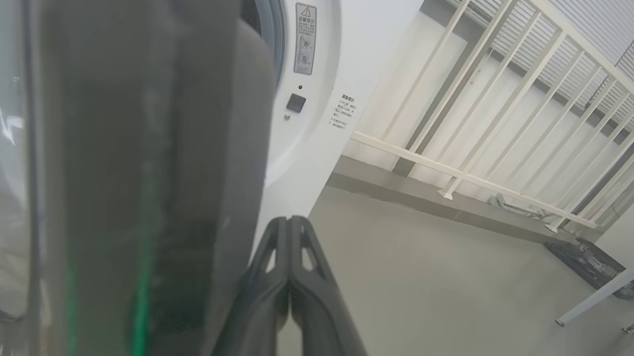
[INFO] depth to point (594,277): 1.75m.
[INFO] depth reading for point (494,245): 1.66m.
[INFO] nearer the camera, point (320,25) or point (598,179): Point (320,25).
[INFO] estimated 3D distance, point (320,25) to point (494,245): 1.58m.
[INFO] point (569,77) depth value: 1.46m.
